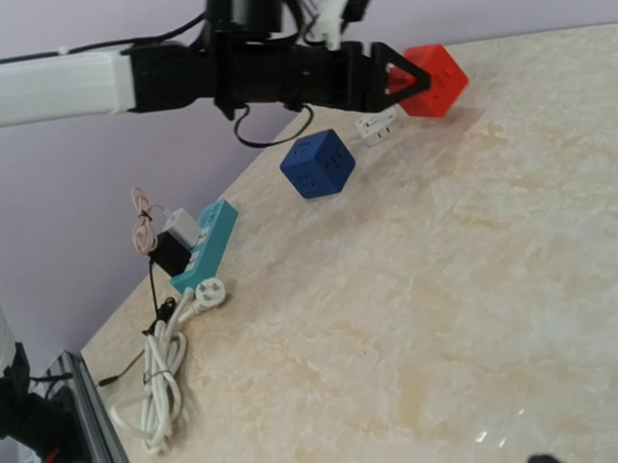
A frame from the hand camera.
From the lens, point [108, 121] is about 74 centimetres away.
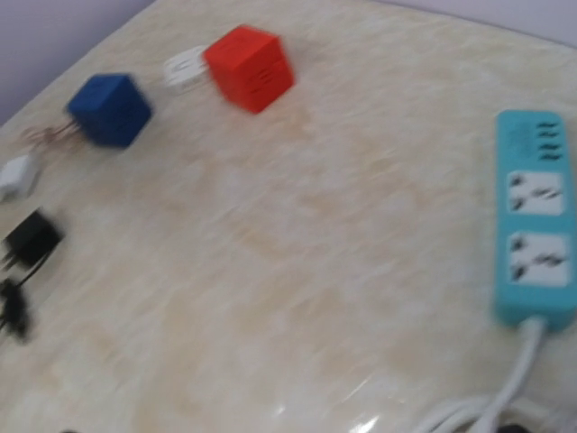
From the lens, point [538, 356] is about 24 centimetres away.
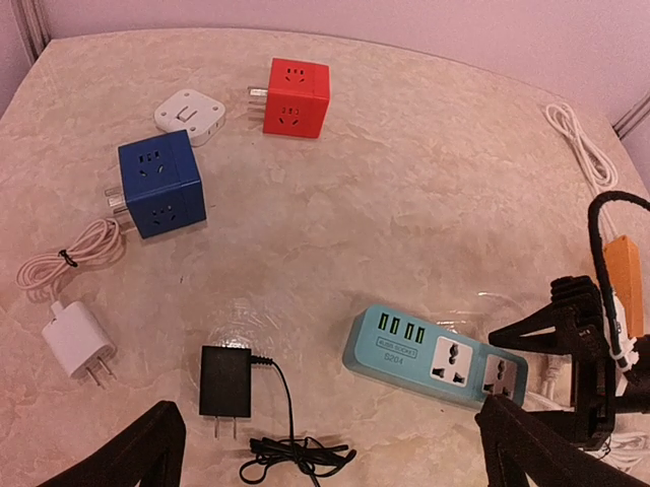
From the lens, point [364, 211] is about 34 centimetres away.
